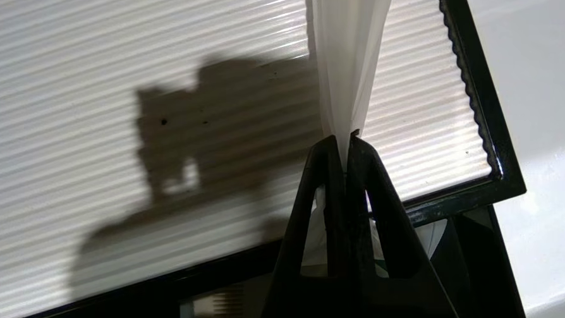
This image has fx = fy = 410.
### Is the point at 541,40 nearer the camera than the point at 417,61, or is it the reverse? Answer in a sentence.
The point at 417,61 is closest.

### Give me the depth of the black drawer near 490,280. Tell me briefly.
Around 6.9 inches.

### How far is the point at 59,27 from where the picture was taken? Tell me briefly.
Approximately 5.8 inches.

### I'd like the distance from the camera to the box near 93,65. Answer in a sentence.
I'd estimate 5.7 inches.

### distance from camera to the long slim sachet near 353,33? Tell me briefly.
Roughly 5.4 inches.

### Compared to the point at 6,298, how much farther from the lens is the point at 521,121? Tell me briefly.
Around 7.7 inches deeper.

